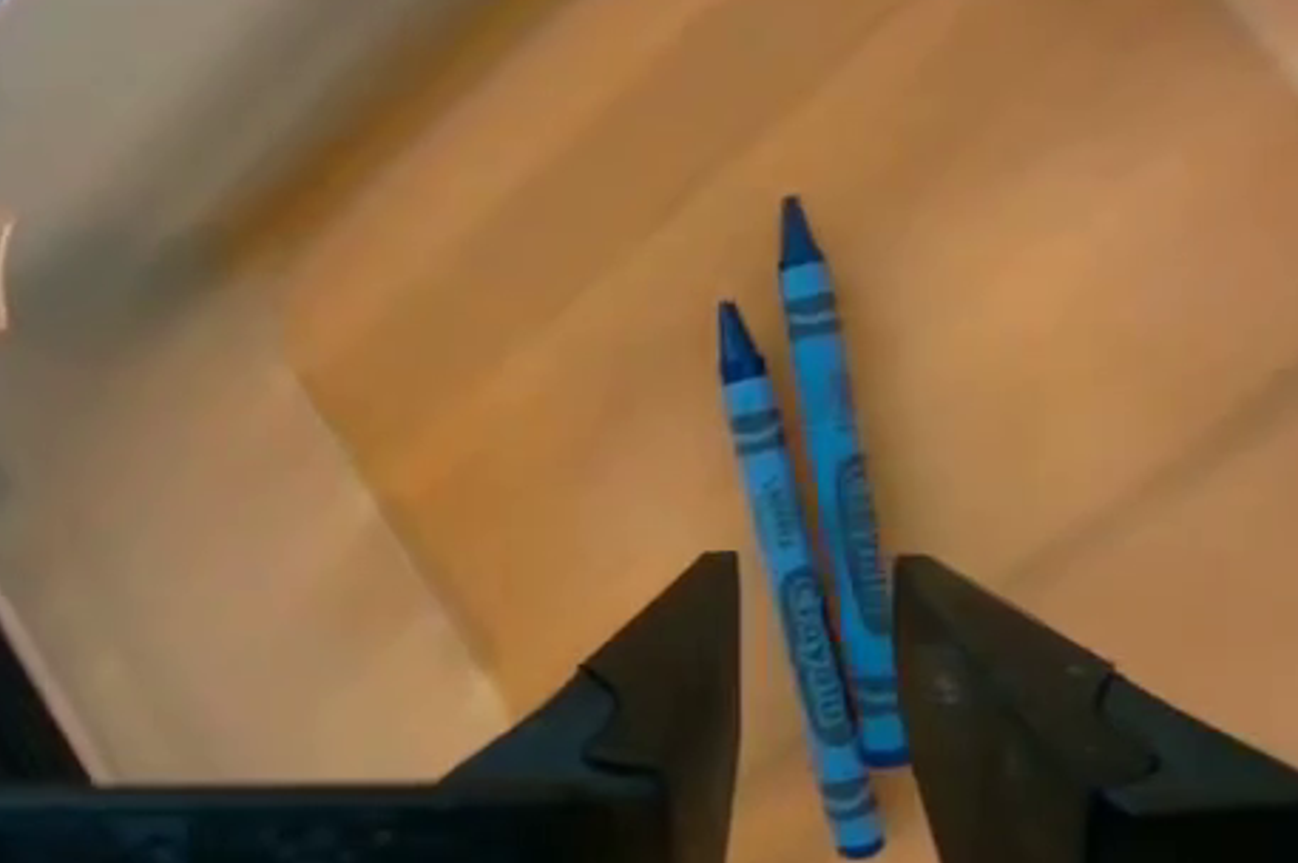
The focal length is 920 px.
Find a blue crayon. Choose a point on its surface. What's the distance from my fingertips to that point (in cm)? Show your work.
Where the fingertips would meet: at (820, 595), depth ~ 11.0 cm
Blue crayon: at (756, 421), depth ~ 14.7 cm
Ahead = object depth - fingertip depth = 14.7 - 11.0 = 3.7 cm
Right of the fingertips ~ -0.7 cm
Down from the fingertips ~ -2.1 cm
Distance = sqrt(ahead**2 + right**2 + down**2) = sqrt(3.7**2 + (-0.7)**2 + (-2.1)**2) = 4.3 cm
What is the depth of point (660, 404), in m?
0.159
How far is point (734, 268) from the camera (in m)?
0.155
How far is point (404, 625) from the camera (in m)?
0.174
